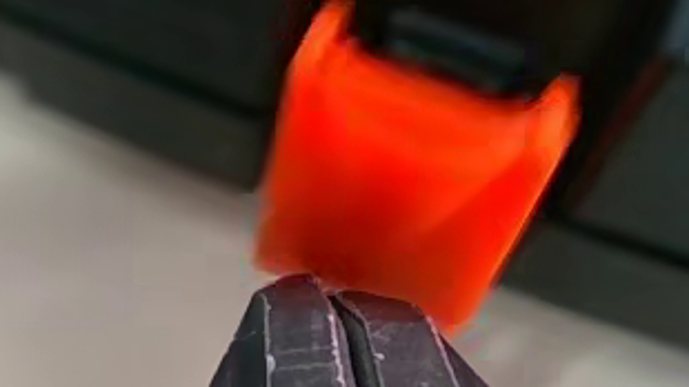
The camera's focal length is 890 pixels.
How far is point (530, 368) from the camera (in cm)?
12.6
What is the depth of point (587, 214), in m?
0.100
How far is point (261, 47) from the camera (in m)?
0.099
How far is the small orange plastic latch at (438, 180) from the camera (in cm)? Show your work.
Actual size ~ 2.8 cm
Edges: (277, 125), (532, 213)
Size in the image = sqrt((532 - 277)**2 + (213 - 125)**2) = 270 px
Depth = focal length * actual size / size in the image = 890 * 2.8 / 270 = 9.2 cm
